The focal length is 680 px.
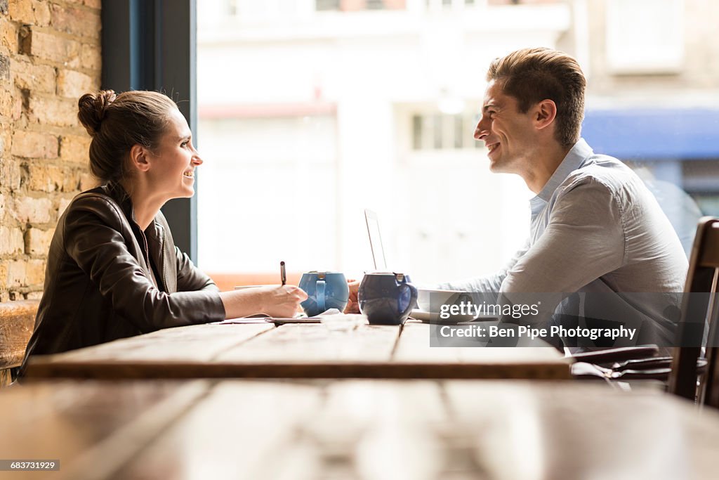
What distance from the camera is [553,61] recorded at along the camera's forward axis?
1.89m

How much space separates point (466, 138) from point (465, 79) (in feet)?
2.29

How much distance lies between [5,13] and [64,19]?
0.25m

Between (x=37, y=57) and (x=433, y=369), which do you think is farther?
(x=37, y=57)

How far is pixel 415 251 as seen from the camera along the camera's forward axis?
7.44 metres

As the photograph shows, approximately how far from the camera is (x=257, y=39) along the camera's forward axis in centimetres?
697

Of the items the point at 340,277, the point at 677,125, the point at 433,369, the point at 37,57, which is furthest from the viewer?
the point at 677,125

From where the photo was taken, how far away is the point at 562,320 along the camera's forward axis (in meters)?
1.68

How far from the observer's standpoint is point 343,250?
23.0 ft

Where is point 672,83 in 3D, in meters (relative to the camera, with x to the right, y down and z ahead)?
(2.91, -1.45, 6.31)

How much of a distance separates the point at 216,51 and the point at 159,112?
17.7 feet

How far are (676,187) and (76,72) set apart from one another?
10.8 ft

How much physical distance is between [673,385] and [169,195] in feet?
4.41

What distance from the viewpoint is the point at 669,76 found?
6348 mm

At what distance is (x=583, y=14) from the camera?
672 centimetres

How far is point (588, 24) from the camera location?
6734mm

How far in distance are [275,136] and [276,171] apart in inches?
14.1

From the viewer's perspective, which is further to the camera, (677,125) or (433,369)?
(677,125)

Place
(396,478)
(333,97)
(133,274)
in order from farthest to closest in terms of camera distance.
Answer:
(333,97)
(133,274)
(396,478)

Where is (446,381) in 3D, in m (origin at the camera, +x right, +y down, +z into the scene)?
(0.10, 0.17, 0.81)

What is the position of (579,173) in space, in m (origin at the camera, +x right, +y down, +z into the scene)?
(0.52, -0.16, 1.61)

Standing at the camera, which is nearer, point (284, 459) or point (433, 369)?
point (284, 459)

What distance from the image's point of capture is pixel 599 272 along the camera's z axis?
5.13ft
